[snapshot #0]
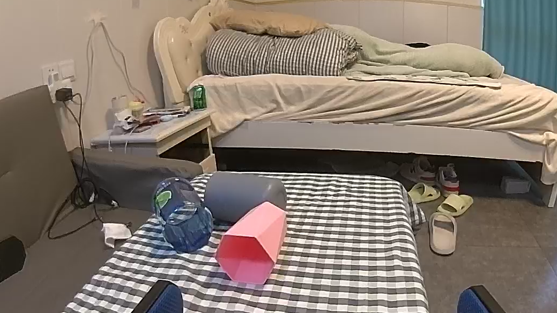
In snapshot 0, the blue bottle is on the left.
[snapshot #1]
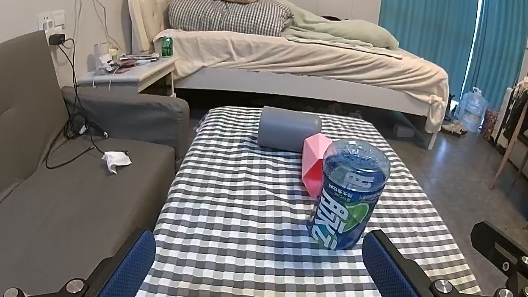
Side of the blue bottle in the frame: right.
